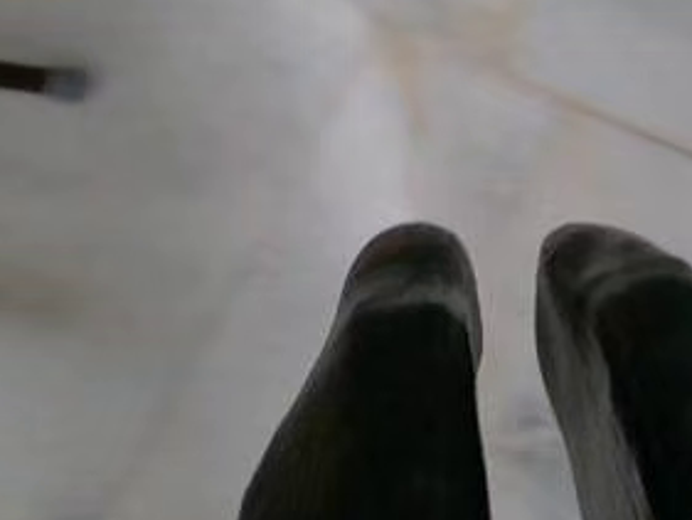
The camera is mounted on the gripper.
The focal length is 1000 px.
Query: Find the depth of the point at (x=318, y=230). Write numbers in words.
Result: Twenty-eight inches.
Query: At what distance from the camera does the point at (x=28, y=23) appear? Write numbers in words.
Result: Thirty-two inches.
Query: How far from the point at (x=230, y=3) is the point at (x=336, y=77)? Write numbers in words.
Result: Four inches.
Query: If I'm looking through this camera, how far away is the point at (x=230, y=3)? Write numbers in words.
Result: Thirty-one inches.
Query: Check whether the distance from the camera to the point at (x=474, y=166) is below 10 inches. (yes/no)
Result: No.
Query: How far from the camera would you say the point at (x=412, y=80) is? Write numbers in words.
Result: Twenty-nine inches.
